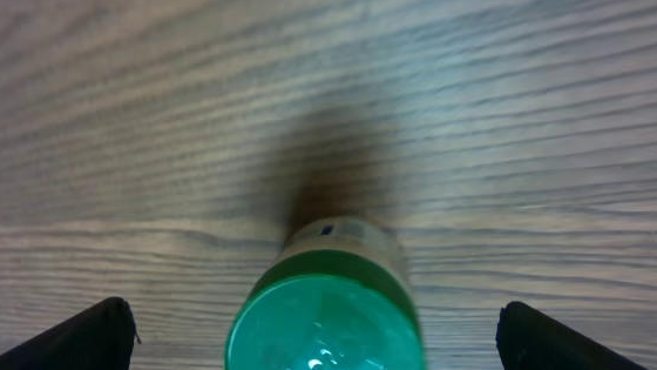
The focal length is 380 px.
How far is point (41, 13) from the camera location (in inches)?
7.97

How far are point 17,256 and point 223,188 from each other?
0.457 feet

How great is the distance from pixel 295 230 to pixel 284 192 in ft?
0.070

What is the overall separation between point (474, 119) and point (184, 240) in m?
0.165

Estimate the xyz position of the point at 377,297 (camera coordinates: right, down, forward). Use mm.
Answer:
(14, 33, 111)

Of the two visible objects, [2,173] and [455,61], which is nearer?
[455,61]

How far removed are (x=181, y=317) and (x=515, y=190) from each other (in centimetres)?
19.3

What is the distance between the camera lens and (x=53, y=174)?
0.214 meters

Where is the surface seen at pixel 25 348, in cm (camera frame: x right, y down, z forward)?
(-5.4, 2.9, 6.6)

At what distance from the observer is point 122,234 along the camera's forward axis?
0.214 metres

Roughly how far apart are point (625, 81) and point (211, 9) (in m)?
0.203

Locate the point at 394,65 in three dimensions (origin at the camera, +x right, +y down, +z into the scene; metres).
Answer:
(0.032, -0.059, 0.187)

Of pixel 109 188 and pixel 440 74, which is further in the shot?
pixel 109 188

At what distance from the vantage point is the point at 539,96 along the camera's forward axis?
182mm

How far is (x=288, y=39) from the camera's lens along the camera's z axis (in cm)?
19.1

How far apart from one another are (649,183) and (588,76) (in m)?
0.058

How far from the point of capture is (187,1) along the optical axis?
7.61 inches

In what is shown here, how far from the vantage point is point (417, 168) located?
0.192 meters

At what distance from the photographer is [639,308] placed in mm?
190

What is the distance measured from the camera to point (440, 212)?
0.194 metres
